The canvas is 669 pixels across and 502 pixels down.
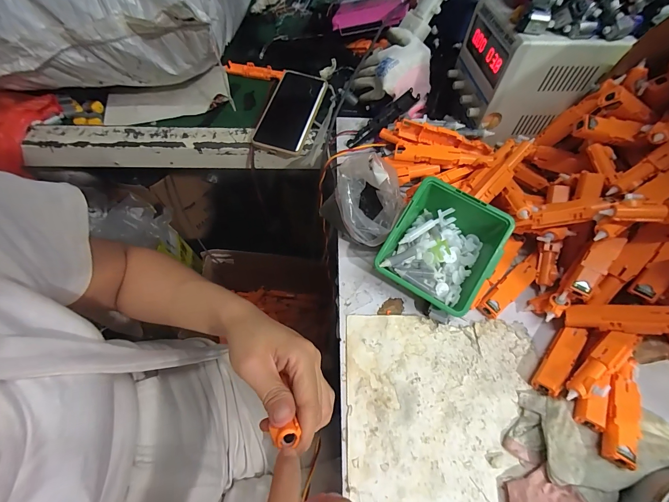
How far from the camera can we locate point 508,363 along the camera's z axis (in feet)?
1.118

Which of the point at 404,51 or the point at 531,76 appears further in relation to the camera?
the point at 404,51

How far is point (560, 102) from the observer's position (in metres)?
0.383

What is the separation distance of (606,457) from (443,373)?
14.8cm

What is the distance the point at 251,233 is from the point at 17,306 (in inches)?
38.48

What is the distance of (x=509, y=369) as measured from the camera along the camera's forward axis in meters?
0.338

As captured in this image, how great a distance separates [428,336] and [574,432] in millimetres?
152

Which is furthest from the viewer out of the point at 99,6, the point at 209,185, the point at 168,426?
the point at 209,185

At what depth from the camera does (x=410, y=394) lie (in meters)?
0.324

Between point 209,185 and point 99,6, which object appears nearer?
point 99,6

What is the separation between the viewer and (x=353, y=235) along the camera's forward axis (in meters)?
0.365

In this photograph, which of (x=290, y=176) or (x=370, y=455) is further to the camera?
(x=290, y=176)

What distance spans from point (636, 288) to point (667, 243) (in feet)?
0.166

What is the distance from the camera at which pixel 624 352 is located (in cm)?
30.3

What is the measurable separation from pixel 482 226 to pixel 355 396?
237 mm

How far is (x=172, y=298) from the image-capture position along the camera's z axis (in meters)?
0.318

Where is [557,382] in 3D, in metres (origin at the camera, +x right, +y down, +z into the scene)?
(0.221, 0.131, 0.312)

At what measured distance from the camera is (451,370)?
1.099ft

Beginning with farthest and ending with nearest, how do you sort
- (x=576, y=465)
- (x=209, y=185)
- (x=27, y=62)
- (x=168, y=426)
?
(x=209, y=185) → (x=27, y=62) → (x=168, y=426) → (x=576, y=465)

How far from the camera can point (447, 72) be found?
0.458 meters

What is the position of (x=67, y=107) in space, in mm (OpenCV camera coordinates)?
(-433, -233, 510)

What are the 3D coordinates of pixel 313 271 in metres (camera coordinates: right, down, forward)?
(-0.051, 0.050, 0.777)

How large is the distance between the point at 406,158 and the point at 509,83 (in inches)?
5.42
